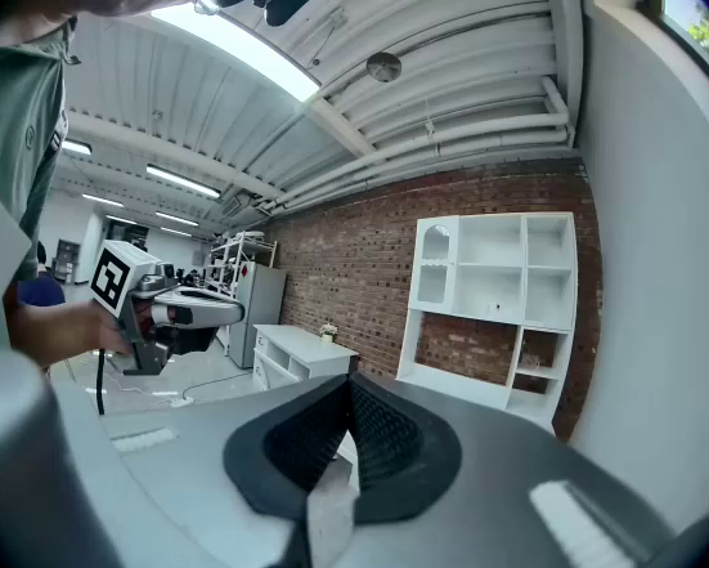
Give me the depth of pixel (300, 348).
169.3 cm

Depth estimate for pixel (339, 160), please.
218.1 cm

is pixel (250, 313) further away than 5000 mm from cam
no

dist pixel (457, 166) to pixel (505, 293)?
116.7 cm

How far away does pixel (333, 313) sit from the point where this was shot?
219.7 cm

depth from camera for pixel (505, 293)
113.0 cm

